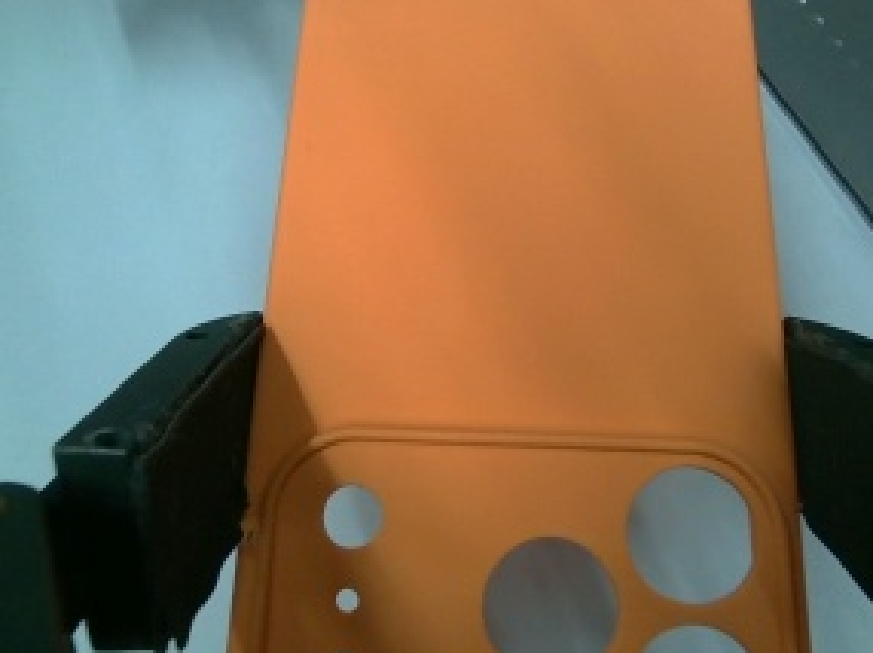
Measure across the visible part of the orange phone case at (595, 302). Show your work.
Actual size ≈ 6.7 cm
Edge pixels: (267, 302), (776, 302)
Size in pixels = 776 - 267 = 509 px
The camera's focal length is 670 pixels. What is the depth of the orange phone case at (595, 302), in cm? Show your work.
Distance = focal length × actual size / size in pixels = 670 × 6.7 / 509 = 8.8 cm
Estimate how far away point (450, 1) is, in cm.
9.3
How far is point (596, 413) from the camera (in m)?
0.083
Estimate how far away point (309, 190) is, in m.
0.089
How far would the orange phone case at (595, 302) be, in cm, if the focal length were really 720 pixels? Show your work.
Distance = focal length × actual size / size in pixels = 720 × 6.7 / 509 = 9.5 cm
